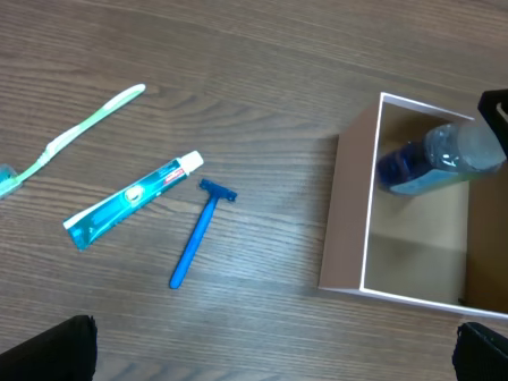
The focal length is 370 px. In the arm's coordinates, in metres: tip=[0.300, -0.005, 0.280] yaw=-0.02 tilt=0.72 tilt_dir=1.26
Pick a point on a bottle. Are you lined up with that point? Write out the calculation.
Bottle: pixel (456, 154)
Going straight down, the gripper lands at: (206, 301)
Gap right in the image ≈ 0.198 m
Gap up in the image ≈ 0.125 m
Image right, in the arm's axes = (cos(yaw), sin(yaw)) = (cos(-0.02), sin(-0.02)) = (1.000, -0.020)
Image up, in the arm's axes = (-sin(yaw), cos(yaw)) = (0.020, 1.000)
Move = gap right × image right + gap up × image up = 0.198 × (1.000, -0.020) + 0.125 × (0.020, 1.000) = (0.201, 0.121) m
Goal = tip + move = (0.300, -0.005) + (0.201, 0.121) = (0.501, 0.116) m
Distance to move = √(0.201² + 0.121²) = 0.235 m
Lined up (within 0.02 m)? 0.235 ≥ 0.02, so no
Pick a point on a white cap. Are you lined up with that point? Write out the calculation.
White cap: pixel (192, 160)
Going straight down, the gripper lands at: (206, 301)
Gap right in the image ≈ -0.023 m
Gap up in the image ≈ 0.140 m
Image right, in the arm's axes = (cos(yaw), sin(yaw)) = (cos(-0.02), sin(-0.02)) = (1.000, -0.020)
Image up, in the arm's axes = (-sin(yaw), cos(yaw)) = (0.020, 1.000)
Move = gap right × image right + gap up × image up = -0.023 × (1.000, -0.020) + 0.140 × (0.020, 1.000) = (-0.020, 0.140) m
Goal = tip + move = (0.300, -0.005) + (-0.020, 0.140) = (0.280, 0.135) m
Distance to move = √((-0.020)² + 0.140²) = 0.141 m
Lined up (within 0.02 m)? 0.141 ≥ 0.02, so no
